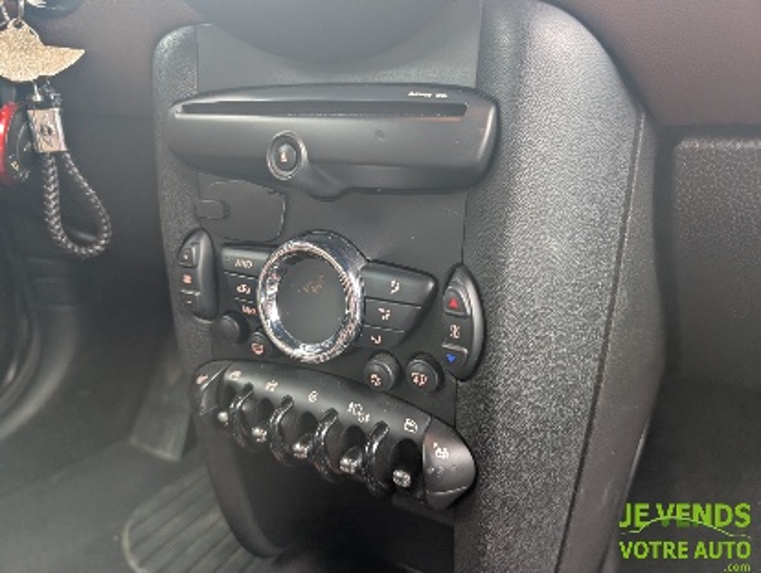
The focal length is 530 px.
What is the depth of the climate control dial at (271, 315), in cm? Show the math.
Endpoints: (313, 231), (313, 364)
Physical size ~ 6.6 cm
Apparent size = 364 - 231 = 133 px
Depth = focal length * physical size / apparent size = 530 * 6.6 / 133 = 26.3 cm
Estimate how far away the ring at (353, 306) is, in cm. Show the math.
Endpoints: (313, 231), (313, 364)
Physical size ~ 6.6 cm
Apparent size = 364 - 231 = 133 px
Depth = focal length * physical size / apparent size = 530 * 6.6 / 133 = 26.3 cm
